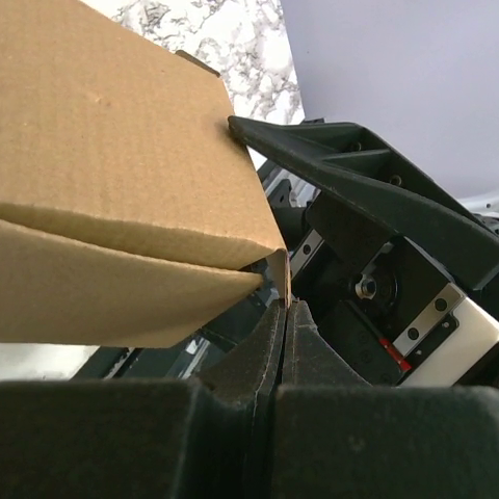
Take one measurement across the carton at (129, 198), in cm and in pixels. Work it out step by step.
True size ≈ 12.3 cm
Edge pixels: (129, 31), (129, 345)
Apparent size = 345 - 31 = 314 px
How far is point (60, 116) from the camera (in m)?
0.113
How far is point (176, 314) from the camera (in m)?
0.145
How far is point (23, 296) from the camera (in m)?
0.107
